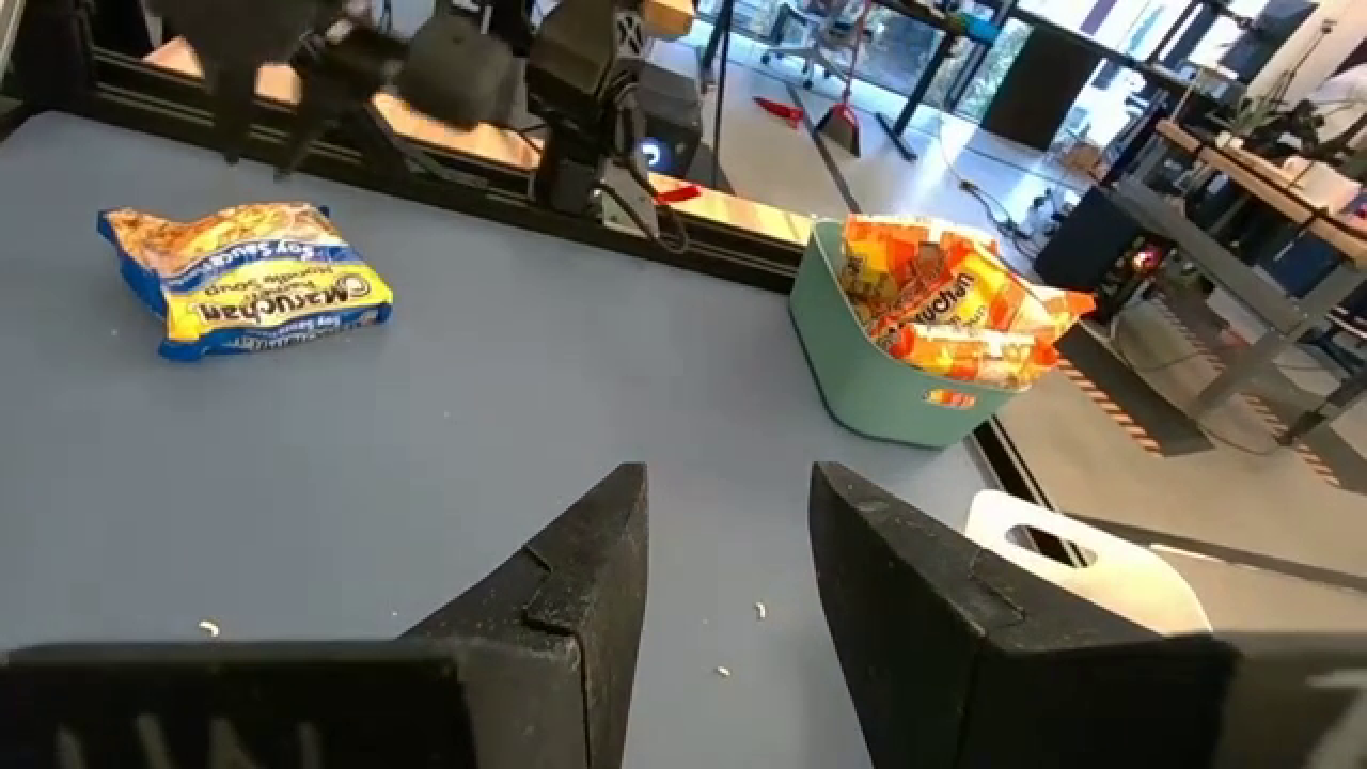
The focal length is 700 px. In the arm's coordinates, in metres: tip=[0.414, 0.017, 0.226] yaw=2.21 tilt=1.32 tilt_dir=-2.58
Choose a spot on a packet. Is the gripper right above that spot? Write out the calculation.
Packet: at (253, 278)
Where the gripper would land: below the image
Error right in the image ≈ -0.205 m
Error up in the image ≈ 0.269 m
Image right, in the arm's axes = (cos(yaw), sin(yaw)) = (cos(2.21), sin(2.21)) = (-0.597, 0.803)
Image up, in the arm's axes = (-sin(yaw), cos(yaw)) = (-0.803, -0.597)
Move = error right × image right + error up × image up = -0.205 × (-0.597, 0.803) + 0.269 × (-0.803, -0.597) = (-0.094, -0.325) m
Goal = tip + move = (0.414, 0.017) + (-0.094, -0.325) = (0.320, -0.308) m
Length of the move = √((-0.094)² + (-0.325)²) = 0.338 m
Lined up (within 0.02 m)? 0.338 ≥ 0.02, so no
